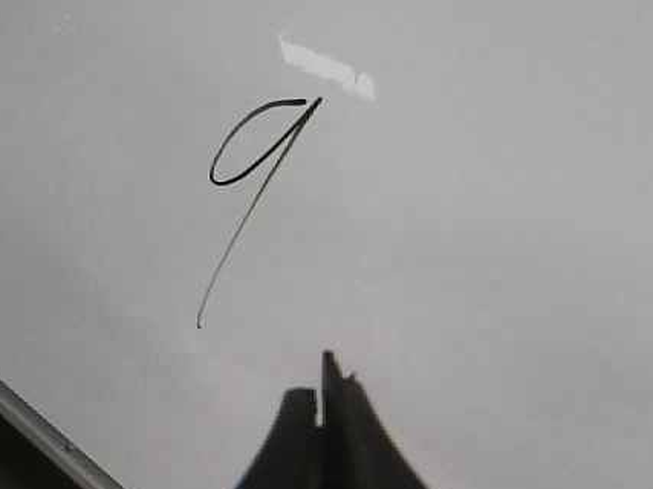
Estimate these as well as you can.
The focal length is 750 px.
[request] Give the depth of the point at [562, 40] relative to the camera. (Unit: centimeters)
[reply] 34.7
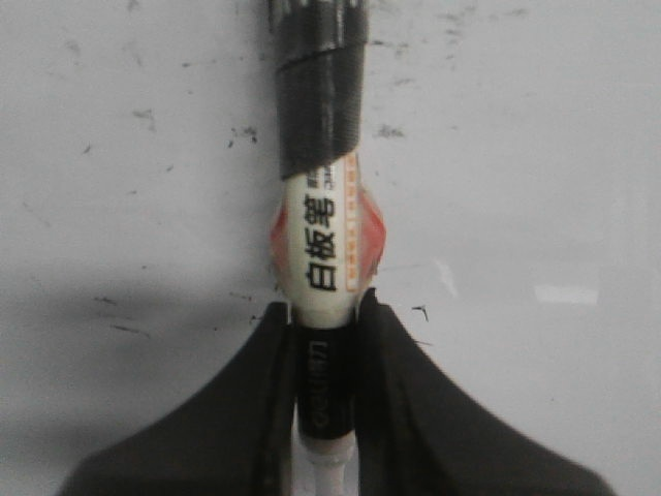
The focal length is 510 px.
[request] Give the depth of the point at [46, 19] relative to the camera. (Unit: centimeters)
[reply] 13.0
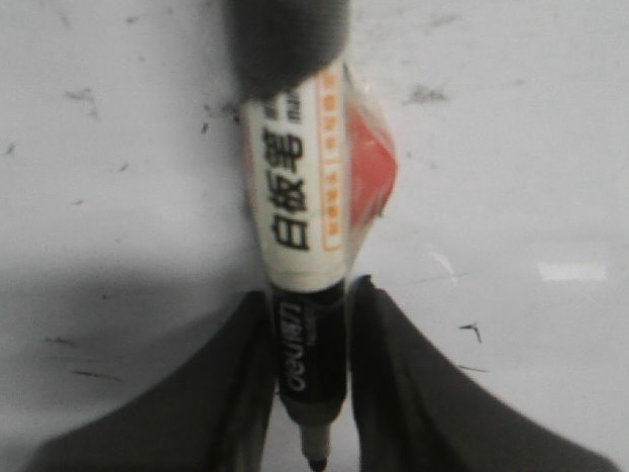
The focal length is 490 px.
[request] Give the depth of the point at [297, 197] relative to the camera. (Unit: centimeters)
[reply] 8.0
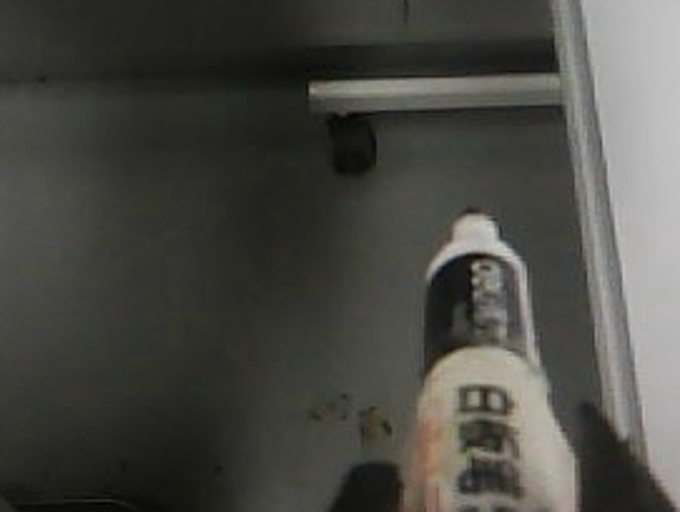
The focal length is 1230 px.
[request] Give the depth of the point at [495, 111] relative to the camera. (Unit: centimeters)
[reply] 129.1
